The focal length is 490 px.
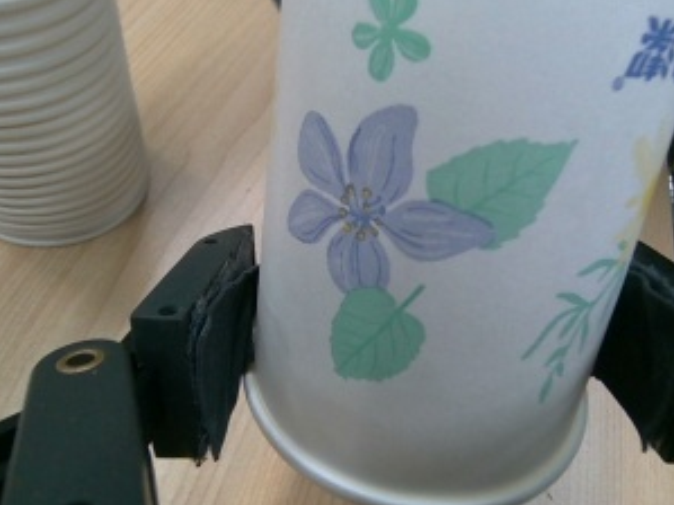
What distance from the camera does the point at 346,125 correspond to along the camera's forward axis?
6.2cm

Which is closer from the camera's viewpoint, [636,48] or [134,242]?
[636,48]

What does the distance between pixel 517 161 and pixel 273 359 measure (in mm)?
52

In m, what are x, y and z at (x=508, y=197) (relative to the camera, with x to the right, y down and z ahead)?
(0.021, -0.007, 0.059)

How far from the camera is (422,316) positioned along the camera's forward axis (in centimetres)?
6.8

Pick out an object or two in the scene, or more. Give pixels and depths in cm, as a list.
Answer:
- flowered paper cup (449, 208): 6.1 cm

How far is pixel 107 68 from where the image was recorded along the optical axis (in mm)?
161

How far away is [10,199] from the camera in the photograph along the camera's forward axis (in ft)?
0.57

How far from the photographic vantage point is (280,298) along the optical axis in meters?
0.08

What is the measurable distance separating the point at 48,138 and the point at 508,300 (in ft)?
0.50

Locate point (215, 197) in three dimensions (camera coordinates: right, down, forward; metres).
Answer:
(-0.055, -0.025, 0.226)

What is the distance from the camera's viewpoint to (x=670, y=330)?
0.07 metres

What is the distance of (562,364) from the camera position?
0.07 metres

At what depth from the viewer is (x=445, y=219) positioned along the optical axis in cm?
6.2

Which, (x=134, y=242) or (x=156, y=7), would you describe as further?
(x=156, y=7)

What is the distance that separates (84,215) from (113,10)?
3.00 inches

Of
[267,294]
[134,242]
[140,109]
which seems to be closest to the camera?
[267,294]

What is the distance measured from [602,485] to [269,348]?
17.0 cm
